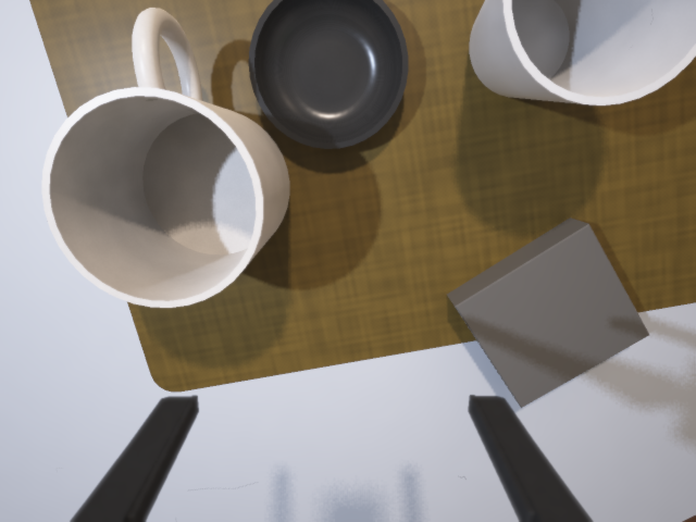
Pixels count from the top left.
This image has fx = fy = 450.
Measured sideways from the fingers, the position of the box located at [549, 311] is 12.4 centimetres to the right.
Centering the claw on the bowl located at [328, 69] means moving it 0.3 centimetres to the left and 9.5 centimetres up.
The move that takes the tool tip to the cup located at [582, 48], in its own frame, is 12.8 centimetres to the right, 10.3 centimetres up and 15.7 centimetres forward.
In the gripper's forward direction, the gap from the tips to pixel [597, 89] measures 10.9 centimetres.
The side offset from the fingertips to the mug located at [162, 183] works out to 10.0 centimetres to the left.
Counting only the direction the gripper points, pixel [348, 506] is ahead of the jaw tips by 16.5 centimetres.
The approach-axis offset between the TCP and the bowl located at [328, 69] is 17.2 centimetres.
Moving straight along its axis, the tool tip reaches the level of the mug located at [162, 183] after 17.2 centimetres.
